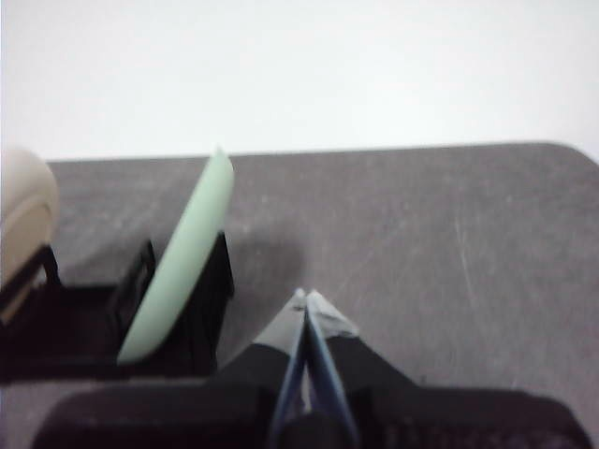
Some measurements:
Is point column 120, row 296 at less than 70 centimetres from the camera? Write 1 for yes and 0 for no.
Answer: 1
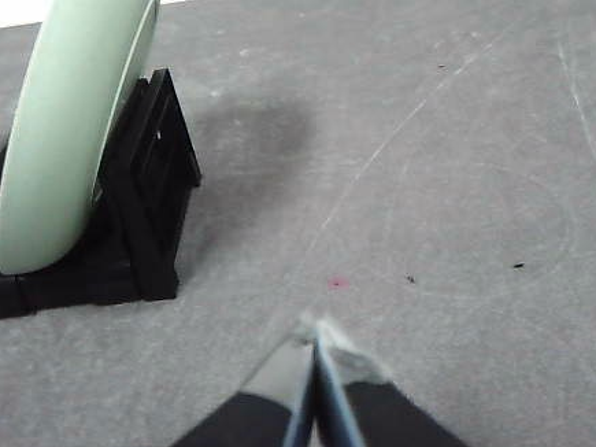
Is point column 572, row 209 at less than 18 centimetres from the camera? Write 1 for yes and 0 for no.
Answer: 0
